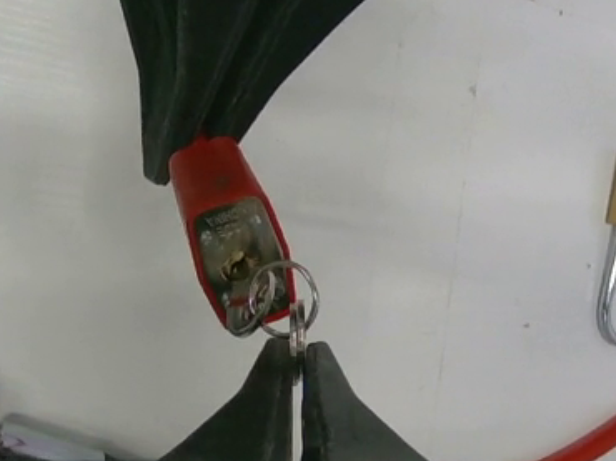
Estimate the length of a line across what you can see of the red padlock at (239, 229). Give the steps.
Actual size ≈ 1.8 cm
Edge pixels: (191, 247), (275, 216)
Size in pixels = √((275 - 191)² + (247 - 216)²) = 90 px
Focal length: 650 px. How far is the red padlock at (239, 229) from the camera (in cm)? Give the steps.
Distance from the camera = focal length × actual size / size in pixels = 650 × 1.8 / 90 = 13.0 cm
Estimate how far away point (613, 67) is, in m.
0.364
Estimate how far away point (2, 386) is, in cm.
24.3
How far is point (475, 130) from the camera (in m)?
0.326
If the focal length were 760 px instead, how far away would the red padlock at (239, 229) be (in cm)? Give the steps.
Distance from the camera = focal length × actual size / size in pixels = 760 × 1.8 / 90 = 15.2 cm
